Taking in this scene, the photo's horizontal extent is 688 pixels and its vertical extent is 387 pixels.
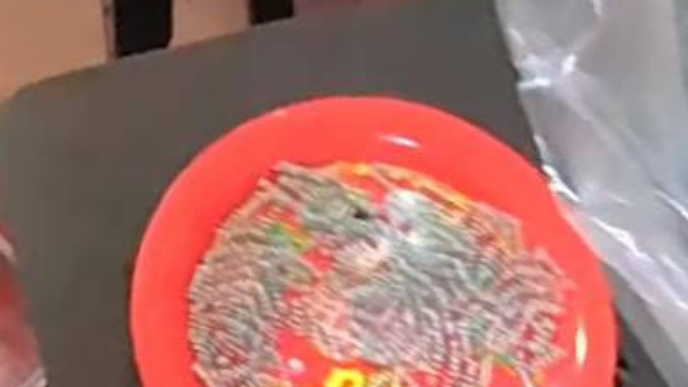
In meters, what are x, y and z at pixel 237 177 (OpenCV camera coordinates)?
(-0.040, -0.006, 0.391)

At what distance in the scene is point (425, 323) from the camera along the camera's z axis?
1.256 ft

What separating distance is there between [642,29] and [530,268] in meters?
0.098

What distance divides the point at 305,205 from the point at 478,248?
2.63 inches

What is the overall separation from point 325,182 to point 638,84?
0.394 ft

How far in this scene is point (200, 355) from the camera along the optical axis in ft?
1.184

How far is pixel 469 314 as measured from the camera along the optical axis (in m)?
0.388

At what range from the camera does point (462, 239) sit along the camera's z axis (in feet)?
1.315

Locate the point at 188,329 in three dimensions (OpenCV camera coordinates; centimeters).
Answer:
(-5.6, 4.8, 36.4)

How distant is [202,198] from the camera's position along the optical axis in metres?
0.383

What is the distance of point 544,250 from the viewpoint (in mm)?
395

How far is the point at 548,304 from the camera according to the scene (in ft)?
1.276

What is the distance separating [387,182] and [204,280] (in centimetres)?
8.4

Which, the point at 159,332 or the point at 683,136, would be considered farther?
the point at 683,136

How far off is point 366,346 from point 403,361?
0.047ft

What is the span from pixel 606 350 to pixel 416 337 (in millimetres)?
66

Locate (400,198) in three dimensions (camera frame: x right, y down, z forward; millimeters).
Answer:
(21, 2, 407)

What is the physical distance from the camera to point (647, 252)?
0.367 m

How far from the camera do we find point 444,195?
1.349 feet

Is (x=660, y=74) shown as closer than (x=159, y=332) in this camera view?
No
